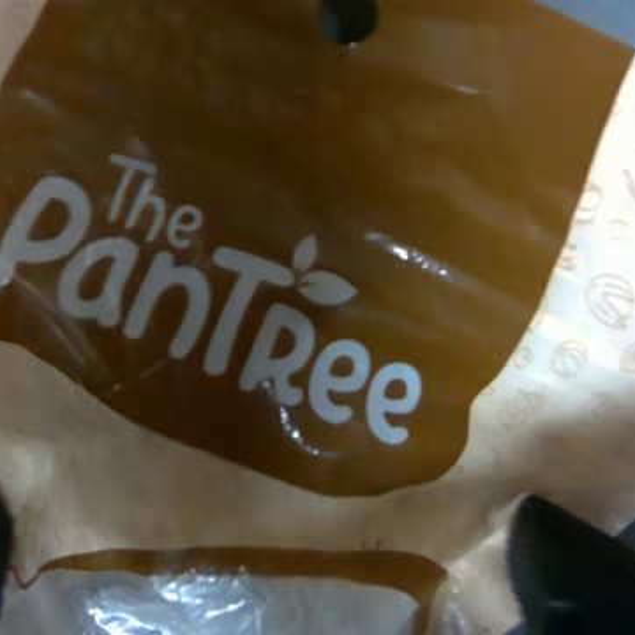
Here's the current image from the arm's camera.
1. How should the jaws travel relative to themselves to get to the PanTree bag at (274, 291)?
1: right 0.4 cm, down 4.0 cm and forward 0.5 cm
2: right 0.4 cm, up 4.0 cm and forward 0.5 cm
2: right 0.4 cm, up 4.0 cm and forward 0.5 cm
